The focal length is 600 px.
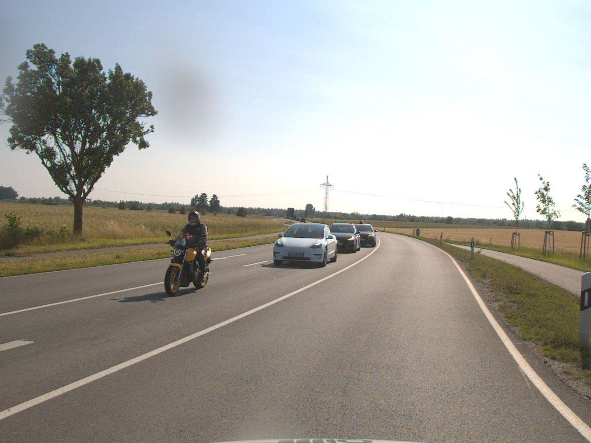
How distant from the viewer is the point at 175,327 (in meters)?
8.34

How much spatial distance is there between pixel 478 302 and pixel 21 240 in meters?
23.7

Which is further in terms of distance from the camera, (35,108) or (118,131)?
(118,131)

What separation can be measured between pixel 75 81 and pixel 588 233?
1173 inches

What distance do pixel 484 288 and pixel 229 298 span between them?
7.24m

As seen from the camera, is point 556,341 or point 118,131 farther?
point 118,131

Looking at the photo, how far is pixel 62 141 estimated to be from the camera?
3288 centimetres

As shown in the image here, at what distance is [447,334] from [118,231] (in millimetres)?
32705

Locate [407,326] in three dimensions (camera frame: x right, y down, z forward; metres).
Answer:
(1.69, 1.51, 9.02)

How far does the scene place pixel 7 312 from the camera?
30.4 ft

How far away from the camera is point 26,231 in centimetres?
3003

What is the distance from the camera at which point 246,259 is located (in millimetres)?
23272

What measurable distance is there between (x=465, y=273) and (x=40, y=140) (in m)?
23.7

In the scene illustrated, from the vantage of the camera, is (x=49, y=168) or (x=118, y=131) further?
(x=118, y=131)

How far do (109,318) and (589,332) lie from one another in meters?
7.01

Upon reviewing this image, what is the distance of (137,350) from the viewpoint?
681 centimetres

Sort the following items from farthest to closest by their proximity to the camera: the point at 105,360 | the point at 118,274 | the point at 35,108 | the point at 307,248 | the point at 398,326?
the point at 35,108 > the point at 307,248 > the point at 118,274 > the point at 398,326 > the point at 105,360

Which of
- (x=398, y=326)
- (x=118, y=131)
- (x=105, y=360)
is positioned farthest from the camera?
(x=118, y=131)

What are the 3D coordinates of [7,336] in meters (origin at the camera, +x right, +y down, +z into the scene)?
(-3.61, 1.37, 7.46)

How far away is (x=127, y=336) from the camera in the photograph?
7669mm

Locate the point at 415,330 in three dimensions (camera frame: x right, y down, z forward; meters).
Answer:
(1.75, 1.52, 8.72)

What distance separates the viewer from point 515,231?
54866 mm

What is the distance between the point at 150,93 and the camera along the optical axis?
3453 cm
